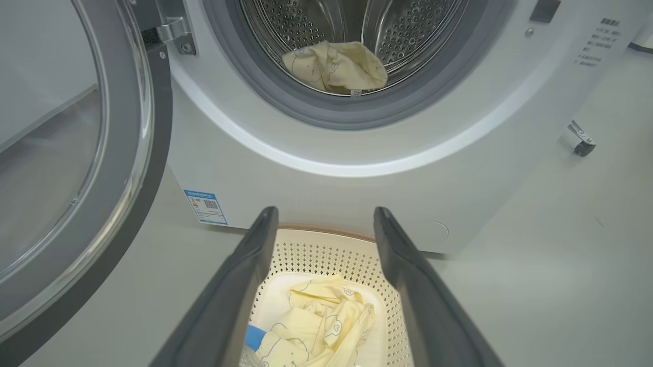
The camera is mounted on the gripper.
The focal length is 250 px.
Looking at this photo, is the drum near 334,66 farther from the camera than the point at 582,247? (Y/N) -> N
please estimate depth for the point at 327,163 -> 416 mm
